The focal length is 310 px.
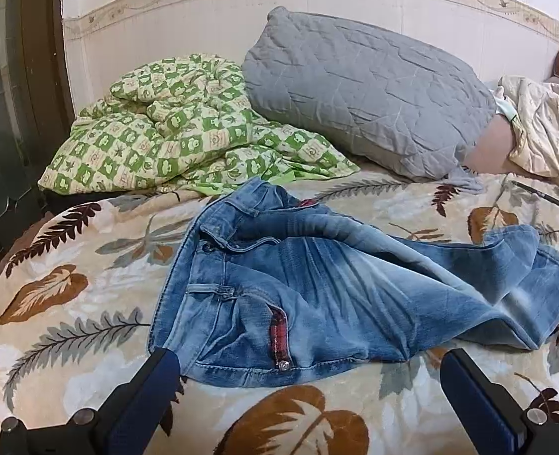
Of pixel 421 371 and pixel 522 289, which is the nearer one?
pixel 421 371

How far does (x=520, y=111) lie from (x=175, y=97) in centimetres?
89.5

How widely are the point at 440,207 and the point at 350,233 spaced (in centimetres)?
27.0

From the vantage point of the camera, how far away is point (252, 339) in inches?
10.27

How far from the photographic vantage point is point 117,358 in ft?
0.866

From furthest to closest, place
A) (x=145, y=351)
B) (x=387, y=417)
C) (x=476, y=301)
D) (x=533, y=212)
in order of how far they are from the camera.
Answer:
(x=533, y=212) → (x=145, y=351) → (x=476, y=301) → (x=387, y=417)

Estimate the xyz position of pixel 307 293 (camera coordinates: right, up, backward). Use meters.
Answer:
(0.029, -0.069, -0.316)

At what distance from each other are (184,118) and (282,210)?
0.325m

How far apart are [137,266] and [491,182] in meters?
0.743

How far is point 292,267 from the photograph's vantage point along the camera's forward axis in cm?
34.0

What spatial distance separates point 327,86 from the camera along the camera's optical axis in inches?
23.31

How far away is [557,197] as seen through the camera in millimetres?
545

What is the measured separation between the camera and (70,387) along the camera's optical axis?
0.232 m

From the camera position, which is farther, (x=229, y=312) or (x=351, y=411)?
(x=229, y=312)

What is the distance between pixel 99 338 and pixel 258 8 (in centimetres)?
97.1

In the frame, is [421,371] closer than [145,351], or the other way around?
[421,371]

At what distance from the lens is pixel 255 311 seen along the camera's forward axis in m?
0.278

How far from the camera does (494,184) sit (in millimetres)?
585

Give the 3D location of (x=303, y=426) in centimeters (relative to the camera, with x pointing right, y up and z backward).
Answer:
(1.7, -16.2, -21.1)

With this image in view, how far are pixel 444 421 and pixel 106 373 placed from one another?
1.073 feet

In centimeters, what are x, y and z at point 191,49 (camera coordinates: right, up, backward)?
(-30.5, 60.6, -88.0)

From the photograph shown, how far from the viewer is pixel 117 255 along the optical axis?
418 millimetres

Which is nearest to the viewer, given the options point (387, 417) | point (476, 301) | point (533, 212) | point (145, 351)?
point (387, 417)
